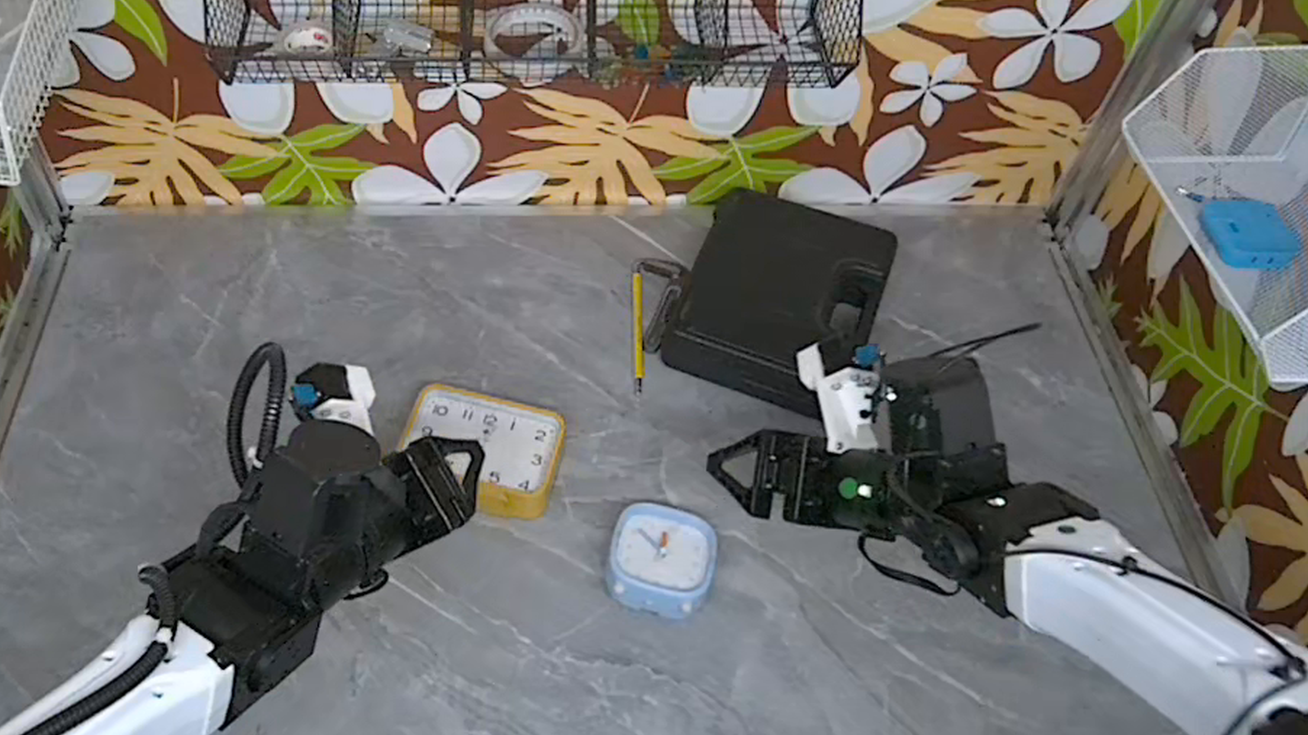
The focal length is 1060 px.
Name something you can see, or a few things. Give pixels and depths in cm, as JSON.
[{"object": "yellow pencil", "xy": [640, 295], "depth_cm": 115.0}, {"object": "blue object in basket", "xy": [1257, 237], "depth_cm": 84.5}]
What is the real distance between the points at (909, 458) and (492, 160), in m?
0.653
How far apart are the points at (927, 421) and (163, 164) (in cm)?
88.0
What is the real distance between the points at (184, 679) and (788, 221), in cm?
83.2
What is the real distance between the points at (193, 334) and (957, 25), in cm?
84.7
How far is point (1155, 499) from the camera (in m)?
1.011
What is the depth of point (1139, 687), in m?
0.541
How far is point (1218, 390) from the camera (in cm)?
100.9
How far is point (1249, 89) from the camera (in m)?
0.968
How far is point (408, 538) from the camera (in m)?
0.727
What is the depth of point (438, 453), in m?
0.744
